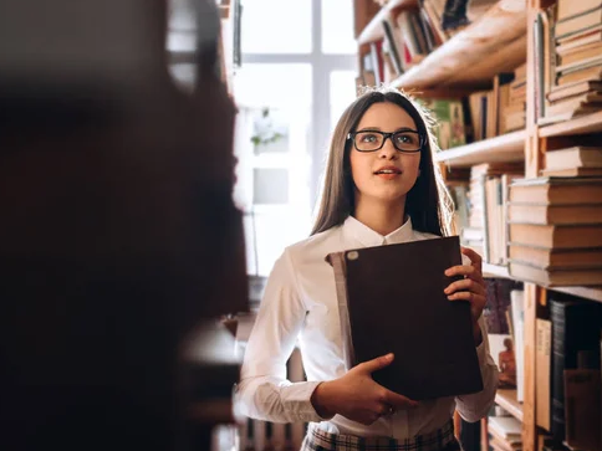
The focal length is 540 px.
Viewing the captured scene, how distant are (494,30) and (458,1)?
311mm

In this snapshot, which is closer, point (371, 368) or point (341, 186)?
point (371, 368)

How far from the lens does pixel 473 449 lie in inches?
86.4

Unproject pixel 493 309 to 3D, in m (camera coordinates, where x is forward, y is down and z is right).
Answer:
(2.00, 0.31, 0.71)

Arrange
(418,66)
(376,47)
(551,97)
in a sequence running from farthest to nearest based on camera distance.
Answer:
(376,47) → (418,66) → (551,97)

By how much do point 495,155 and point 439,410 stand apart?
1.32 metres

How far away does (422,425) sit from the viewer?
41.3 inches

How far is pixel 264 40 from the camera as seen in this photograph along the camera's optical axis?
3.42 metres

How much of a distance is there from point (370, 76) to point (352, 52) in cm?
42

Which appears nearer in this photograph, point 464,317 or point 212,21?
point 212,21

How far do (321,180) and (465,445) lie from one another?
1522 millimetres

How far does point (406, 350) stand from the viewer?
3.15 feet

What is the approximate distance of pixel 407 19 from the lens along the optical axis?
2579 millimetres

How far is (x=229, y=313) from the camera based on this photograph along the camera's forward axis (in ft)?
0.72

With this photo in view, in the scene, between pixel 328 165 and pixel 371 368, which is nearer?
pixel 371 368

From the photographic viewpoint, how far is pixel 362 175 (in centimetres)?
112

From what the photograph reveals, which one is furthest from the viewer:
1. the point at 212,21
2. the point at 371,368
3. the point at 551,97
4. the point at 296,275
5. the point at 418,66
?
the point at 418,66

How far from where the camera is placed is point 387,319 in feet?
3.15

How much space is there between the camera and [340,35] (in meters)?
3.46

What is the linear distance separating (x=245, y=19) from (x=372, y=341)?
2.81 metres

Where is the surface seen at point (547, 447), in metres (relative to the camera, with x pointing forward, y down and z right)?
(1.51, 0.62, 0.69)

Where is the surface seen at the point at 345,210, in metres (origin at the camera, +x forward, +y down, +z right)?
(1.23, -0.03, 0.10)

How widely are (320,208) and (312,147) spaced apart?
2.12 m
